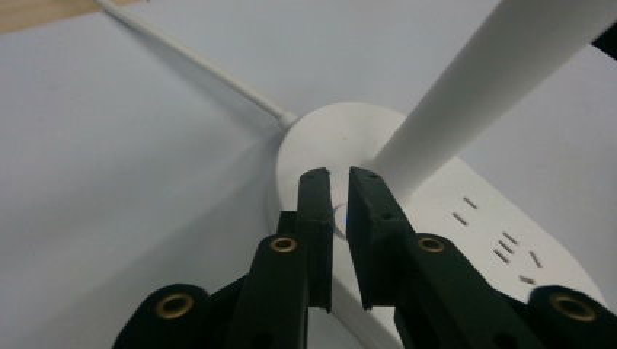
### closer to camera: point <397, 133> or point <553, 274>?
point <397, 133>

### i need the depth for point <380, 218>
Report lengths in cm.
7.6

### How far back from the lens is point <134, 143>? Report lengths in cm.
15.6

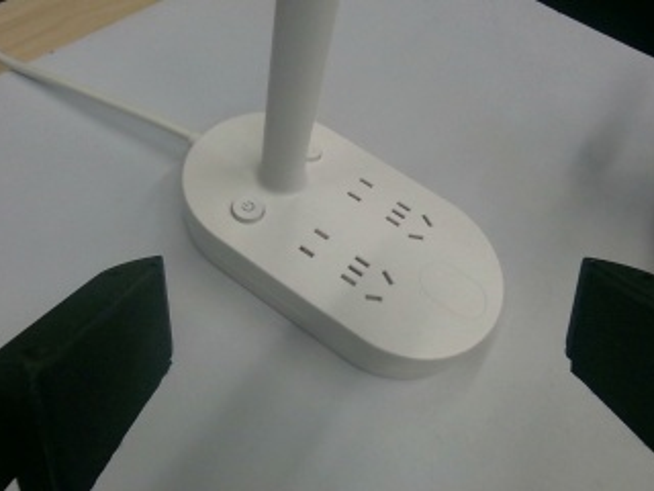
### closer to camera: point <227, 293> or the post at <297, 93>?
post at <297, 93>

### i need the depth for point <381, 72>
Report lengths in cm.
34.6

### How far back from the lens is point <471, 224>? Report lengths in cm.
24.0

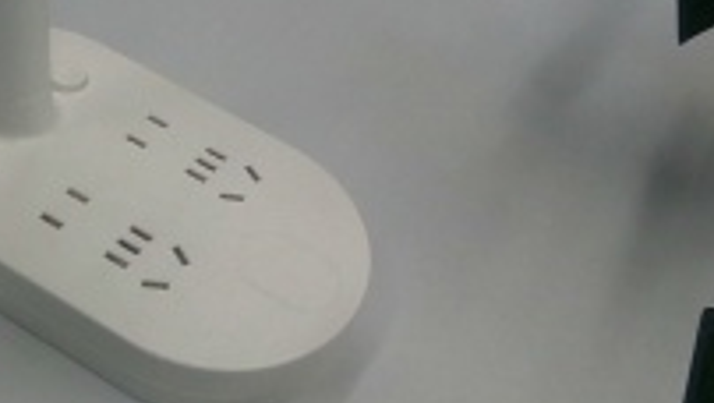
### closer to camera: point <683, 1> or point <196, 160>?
point <196, 160>

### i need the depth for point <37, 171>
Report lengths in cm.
23.5

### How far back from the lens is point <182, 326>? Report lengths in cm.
21.3

